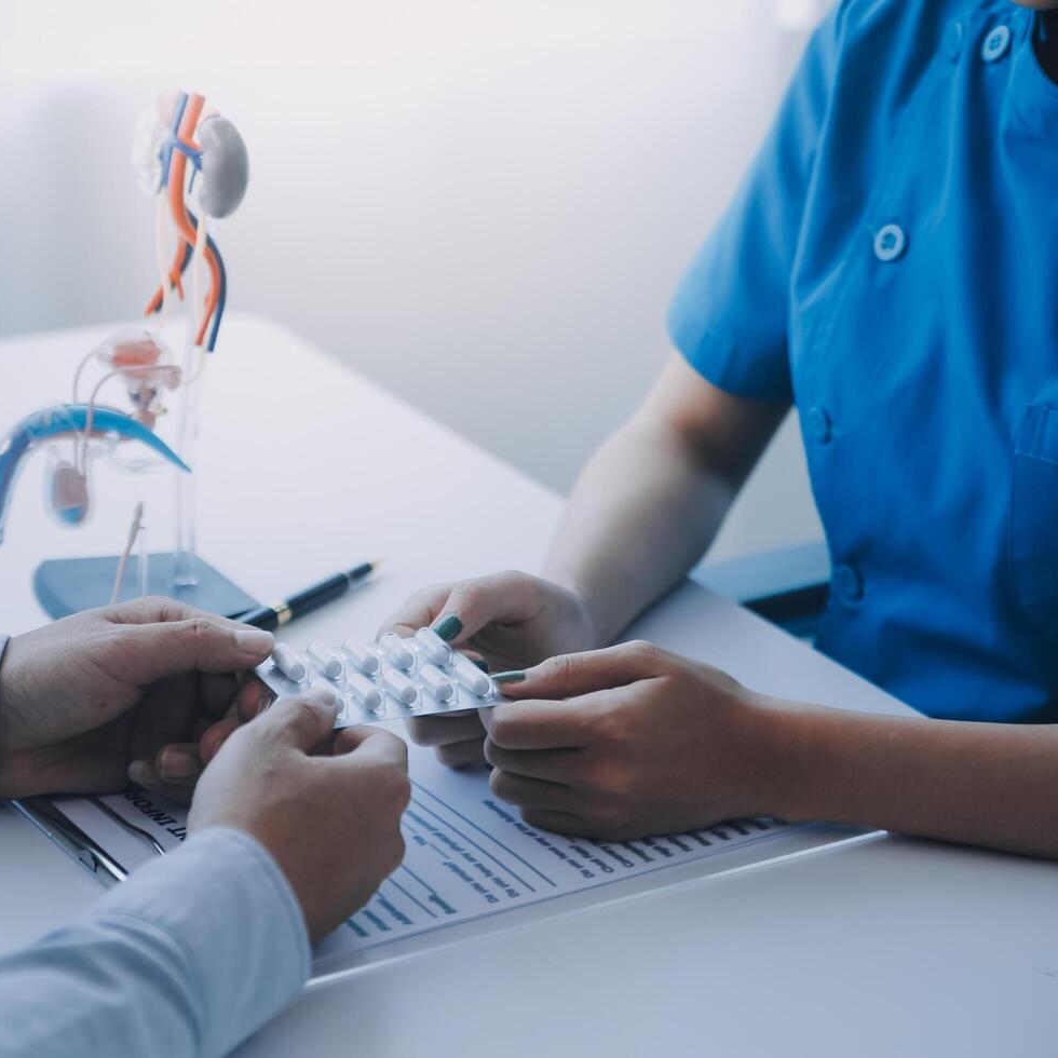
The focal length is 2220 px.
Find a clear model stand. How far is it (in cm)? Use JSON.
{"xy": [145, 382], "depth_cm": 102.3}
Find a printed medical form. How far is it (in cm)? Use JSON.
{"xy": [448, 856], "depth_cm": 87.3}
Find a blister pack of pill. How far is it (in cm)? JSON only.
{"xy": [382, 676], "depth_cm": 89.5}
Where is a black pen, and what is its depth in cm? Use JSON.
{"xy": [307, 598], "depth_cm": 105.2}
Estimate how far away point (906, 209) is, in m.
1.10
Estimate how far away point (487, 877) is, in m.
0.86
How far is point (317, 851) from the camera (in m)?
0.81
